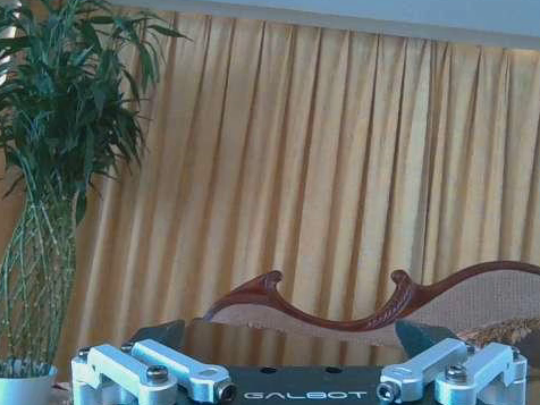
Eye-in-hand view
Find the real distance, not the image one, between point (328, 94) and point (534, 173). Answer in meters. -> 1.28 m
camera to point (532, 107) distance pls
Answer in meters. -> 2.63 m
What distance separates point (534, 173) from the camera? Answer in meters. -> 2.59 m
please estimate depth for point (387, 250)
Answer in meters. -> 2.49 m
